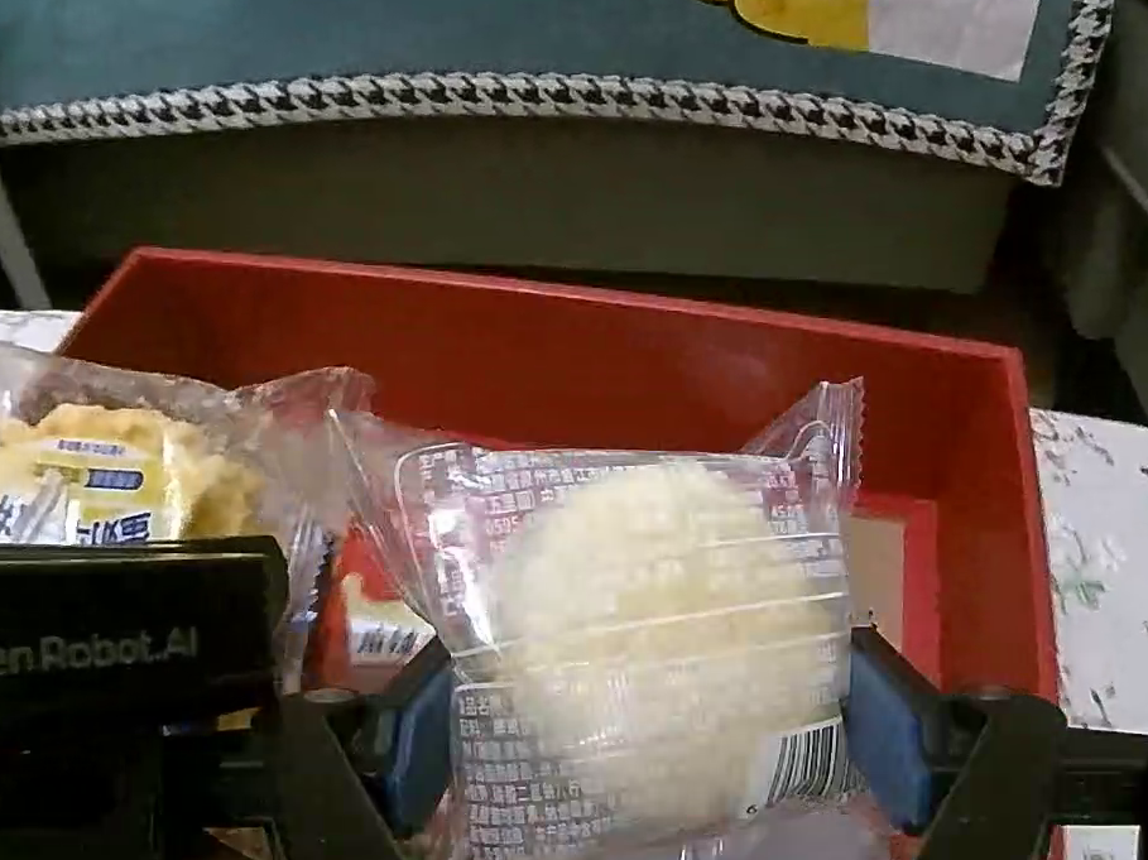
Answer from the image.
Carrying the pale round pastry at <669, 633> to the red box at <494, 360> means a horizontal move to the left in the frame.
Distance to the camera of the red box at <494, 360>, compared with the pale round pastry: farther.
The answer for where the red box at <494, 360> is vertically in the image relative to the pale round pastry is up.
